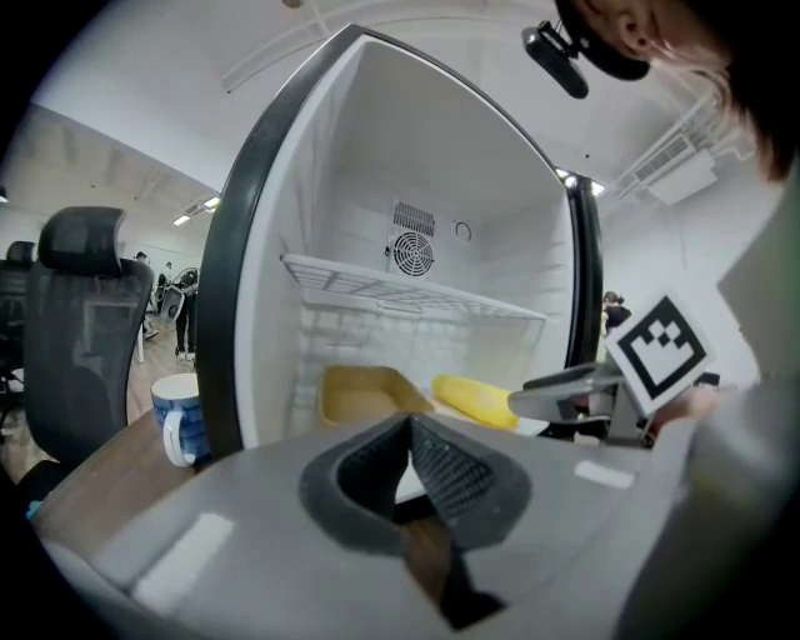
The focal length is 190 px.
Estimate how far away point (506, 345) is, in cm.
33.4
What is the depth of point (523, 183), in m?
0.251
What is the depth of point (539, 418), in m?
0.146
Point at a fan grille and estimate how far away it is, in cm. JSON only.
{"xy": [413, 251], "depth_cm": 33.7}
